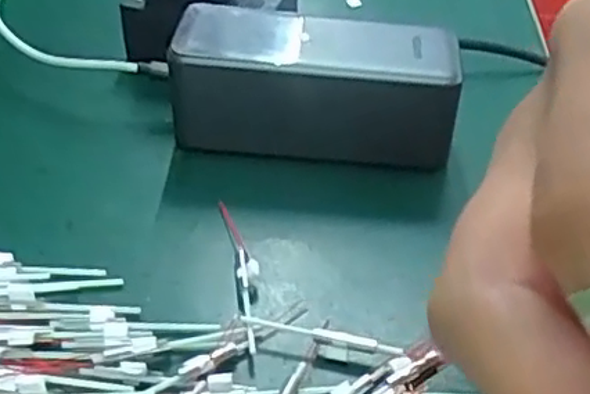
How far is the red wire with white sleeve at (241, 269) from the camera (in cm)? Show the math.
Endpoints: (222, 201), (253, 355)
Physical span ≈ 6.3 cm
Span in the image = √((253 - 222)² + (355 - 201)²) = 157 px
Focal length ≈ 780 px
Distance = focal length · physical span / span in the image = 780 · 6.3 / 157 = 31.3 cm
